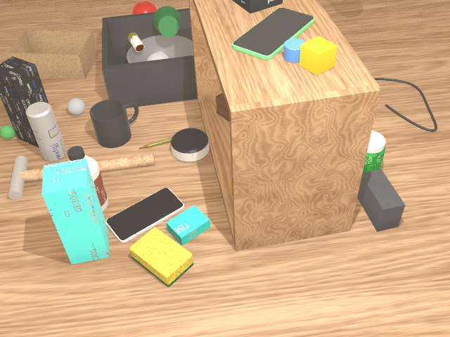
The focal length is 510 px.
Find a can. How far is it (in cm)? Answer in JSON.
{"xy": [190, 144], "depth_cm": 111.6}
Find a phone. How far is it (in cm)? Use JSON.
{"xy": [144, 215], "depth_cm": 100.9}
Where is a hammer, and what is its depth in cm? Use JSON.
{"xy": [36, 174], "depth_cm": 108.5}
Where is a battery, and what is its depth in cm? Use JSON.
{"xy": [136, 41], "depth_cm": 132.6}
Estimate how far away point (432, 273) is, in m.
0.898
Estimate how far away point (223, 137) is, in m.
1.161
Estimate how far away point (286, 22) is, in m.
0.882
